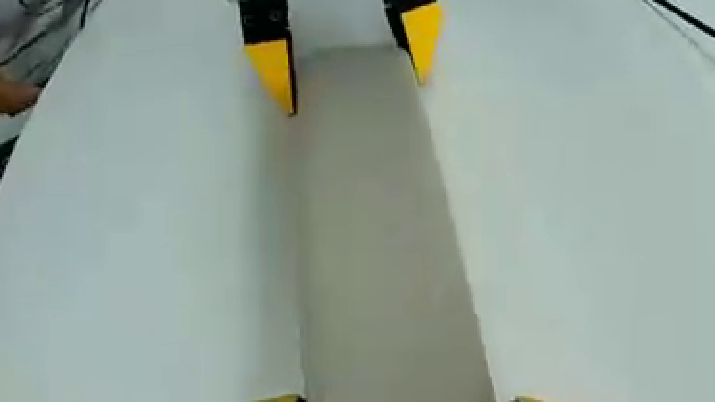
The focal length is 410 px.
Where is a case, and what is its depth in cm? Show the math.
Pixel: (377, 318)
Edges: (302, 344), (478, 325)
Size in pixels = sqrt((478 - 302)^2 + (344 - 325)^2) = 177 px
Real size: about 5.2 cm
Depth = focal length * real size / size in pixels = 410 * 5.2 / 177 = 12.0 cm
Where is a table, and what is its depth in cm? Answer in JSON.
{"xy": [665, 241], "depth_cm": 17.0}
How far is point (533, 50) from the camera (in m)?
0.237
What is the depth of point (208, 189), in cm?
18.1
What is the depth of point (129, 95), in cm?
22.1
